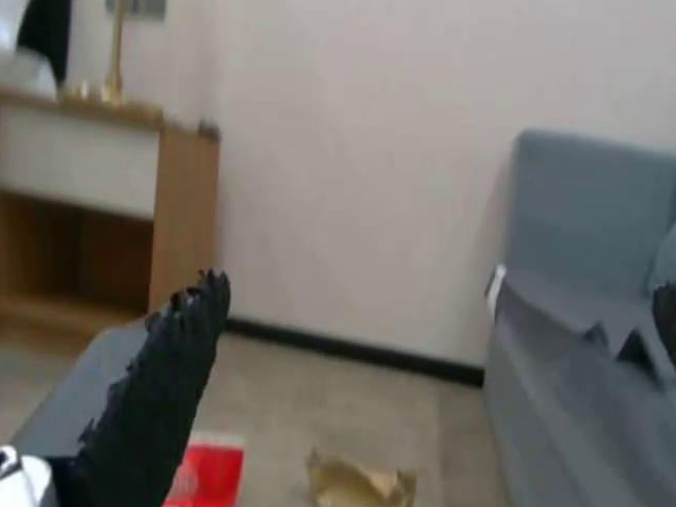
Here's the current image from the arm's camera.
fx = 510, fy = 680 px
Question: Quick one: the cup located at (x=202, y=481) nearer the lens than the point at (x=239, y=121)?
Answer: yes

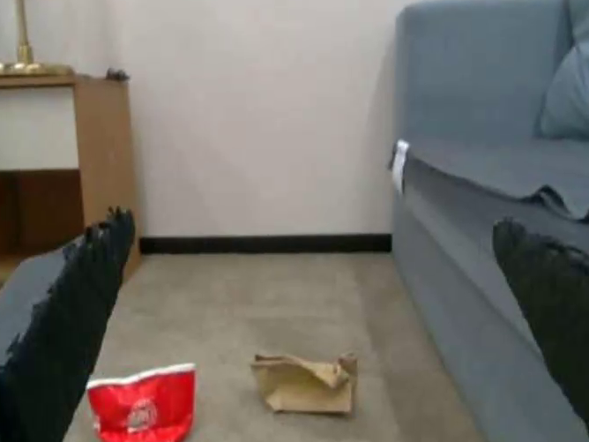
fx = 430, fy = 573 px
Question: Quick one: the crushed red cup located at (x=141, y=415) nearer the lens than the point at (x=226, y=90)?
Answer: yes

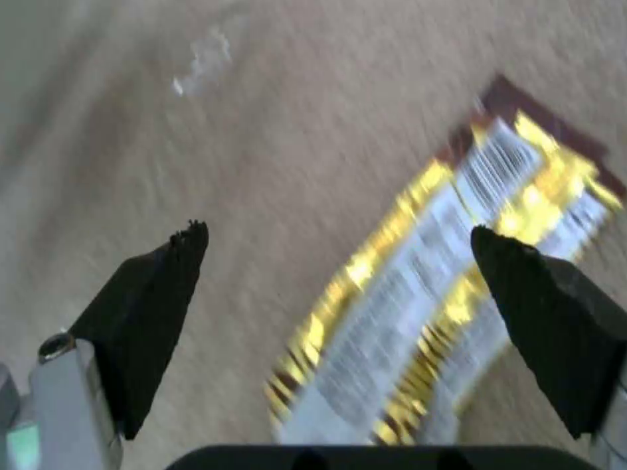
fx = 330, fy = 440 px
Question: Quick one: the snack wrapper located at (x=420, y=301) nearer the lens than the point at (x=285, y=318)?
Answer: yes

